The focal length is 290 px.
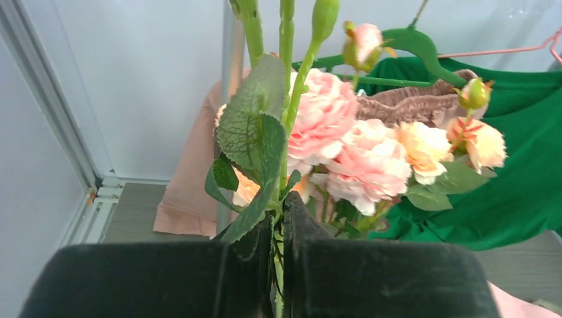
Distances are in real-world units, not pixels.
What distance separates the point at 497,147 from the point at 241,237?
30.1 centimetres

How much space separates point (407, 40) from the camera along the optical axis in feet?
1.020

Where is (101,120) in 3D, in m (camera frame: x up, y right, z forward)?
(0.076, -0.353, 0.562)

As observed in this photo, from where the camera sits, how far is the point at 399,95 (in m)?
0.377

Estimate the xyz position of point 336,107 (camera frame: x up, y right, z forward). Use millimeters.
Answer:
(33, 35, 186)

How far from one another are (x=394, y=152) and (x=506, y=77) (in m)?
0.326

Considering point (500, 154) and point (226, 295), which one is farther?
point (500, 154)

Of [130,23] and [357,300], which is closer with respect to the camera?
[357,300]

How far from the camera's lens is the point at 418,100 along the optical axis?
0.371 meters

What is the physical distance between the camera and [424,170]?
0.271 meters

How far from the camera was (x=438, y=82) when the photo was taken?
0.379m

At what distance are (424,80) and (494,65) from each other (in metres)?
0.183

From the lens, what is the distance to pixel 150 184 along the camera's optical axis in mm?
670

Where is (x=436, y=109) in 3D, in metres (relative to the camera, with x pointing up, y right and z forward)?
(0.068, 0.211, 0.388)

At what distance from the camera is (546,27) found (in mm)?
474

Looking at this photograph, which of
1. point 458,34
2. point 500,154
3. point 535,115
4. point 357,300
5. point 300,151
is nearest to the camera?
point 357,300

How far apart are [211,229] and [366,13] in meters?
0.488

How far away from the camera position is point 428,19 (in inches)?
18.21

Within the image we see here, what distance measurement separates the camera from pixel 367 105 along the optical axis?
1.166 feet

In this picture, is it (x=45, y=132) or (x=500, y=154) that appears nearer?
(x=500, y=154)

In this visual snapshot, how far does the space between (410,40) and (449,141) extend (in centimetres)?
11.7

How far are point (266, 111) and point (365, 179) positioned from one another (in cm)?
12.8

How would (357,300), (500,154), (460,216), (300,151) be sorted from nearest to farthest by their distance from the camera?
(357,300), (300,151), (500,154), (460,216)
